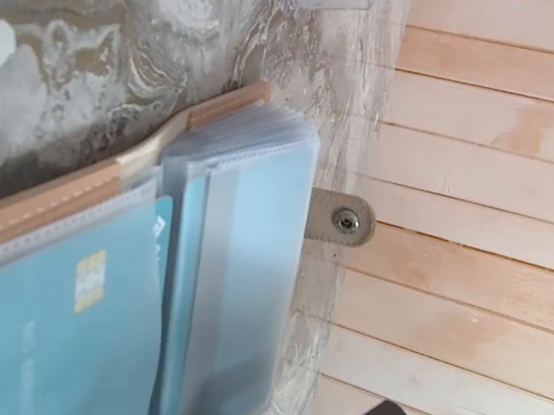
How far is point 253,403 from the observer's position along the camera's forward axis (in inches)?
8.32

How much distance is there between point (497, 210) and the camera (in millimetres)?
733

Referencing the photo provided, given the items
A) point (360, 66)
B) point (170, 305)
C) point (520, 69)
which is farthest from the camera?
point (520, 69)

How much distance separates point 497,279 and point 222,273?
0.645m

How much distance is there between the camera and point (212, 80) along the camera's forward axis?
0.174 meters

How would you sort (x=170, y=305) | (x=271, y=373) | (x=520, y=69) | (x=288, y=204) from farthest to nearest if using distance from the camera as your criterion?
1. (x=520, y=69)
2. (x=271, y=373)
3. (x=288, y=204)
4. (x=170, y=305)

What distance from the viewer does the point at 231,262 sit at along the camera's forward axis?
0.165 meters

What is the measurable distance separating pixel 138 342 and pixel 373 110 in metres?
0.474

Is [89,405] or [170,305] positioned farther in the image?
[170,305]

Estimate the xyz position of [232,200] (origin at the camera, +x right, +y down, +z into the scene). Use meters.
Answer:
(-0.012, -0.002, 0.154)

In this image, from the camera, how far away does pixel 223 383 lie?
0.186 m

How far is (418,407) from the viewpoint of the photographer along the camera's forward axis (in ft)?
2.524

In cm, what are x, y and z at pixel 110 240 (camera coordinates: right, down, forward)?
(-3.4, 0.6, 11.8)

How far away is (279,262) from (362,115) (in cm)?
33.9

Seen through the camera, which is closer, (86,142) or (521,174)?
(86,142)

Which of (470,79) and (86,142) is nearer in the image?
(86,142)

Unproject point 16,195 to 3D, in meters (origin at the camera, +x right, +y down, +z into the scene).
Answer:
(-0.046, -0.002, 0.100)

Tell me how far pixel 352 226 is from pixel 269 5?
0.103 m

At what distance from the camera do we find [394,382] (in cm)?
77.6

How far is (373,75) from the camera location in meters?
0.516

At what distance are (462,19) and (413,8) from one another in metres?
0.063

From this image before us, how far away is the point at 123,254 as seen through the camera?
0.405 feet

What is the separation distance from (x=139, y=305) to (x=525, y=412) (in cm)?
72.0
